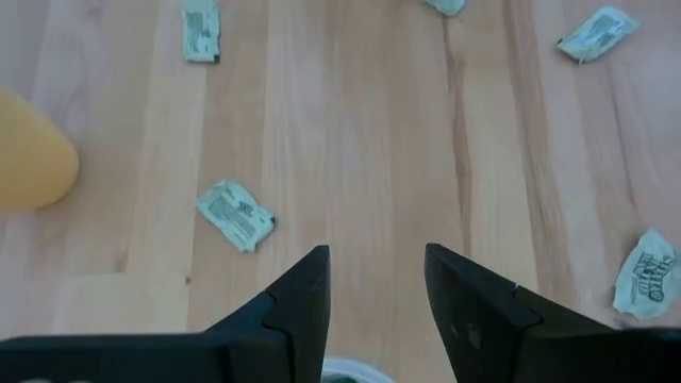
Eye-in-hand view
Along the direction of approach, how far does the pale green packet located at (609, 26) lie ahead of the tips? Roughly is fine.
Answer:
190mm.
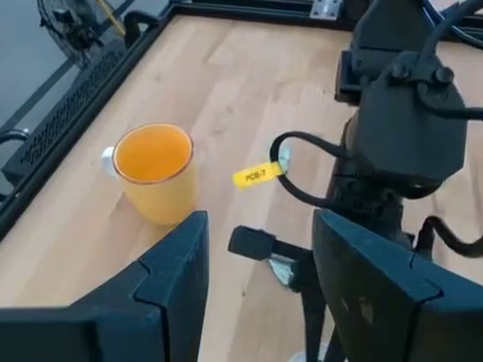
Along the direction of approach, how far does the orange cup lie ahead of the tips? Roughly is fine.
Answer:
306mm.
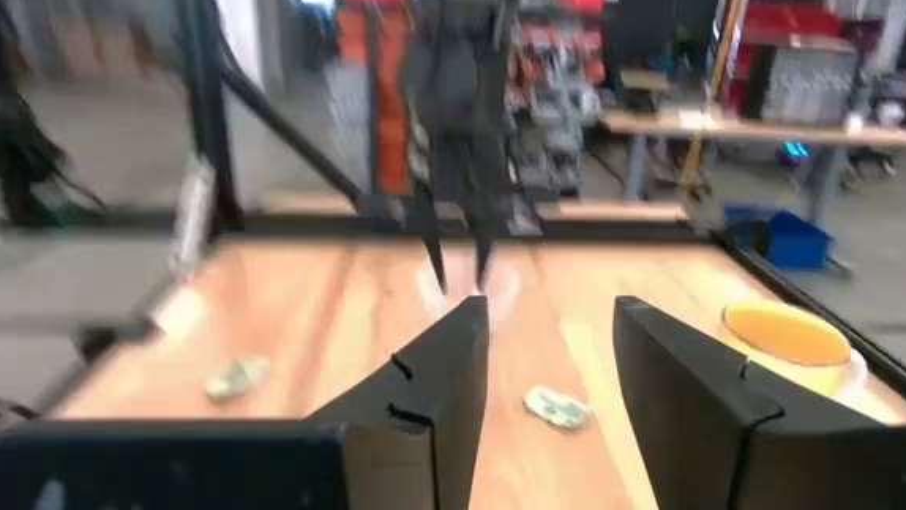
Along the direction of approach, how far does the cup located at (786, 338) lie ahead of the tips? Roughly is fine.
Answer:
246mm.
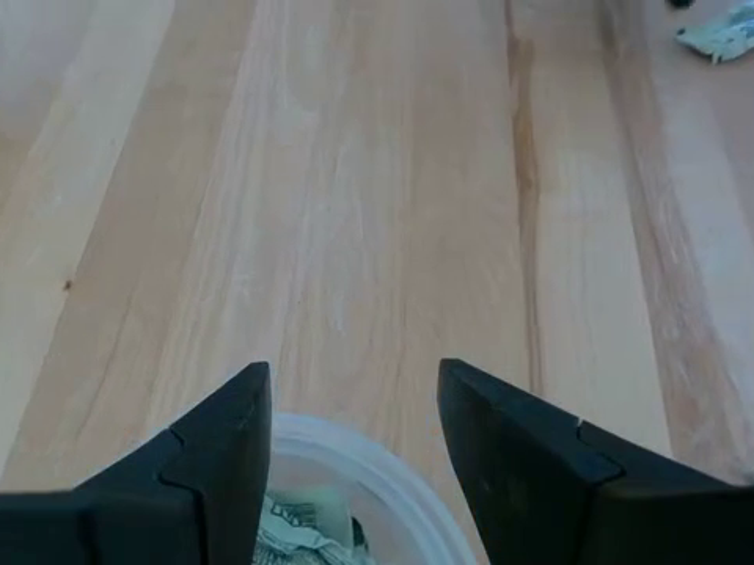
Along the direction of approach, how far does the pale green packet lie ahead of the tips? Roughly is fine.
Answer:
186mm.
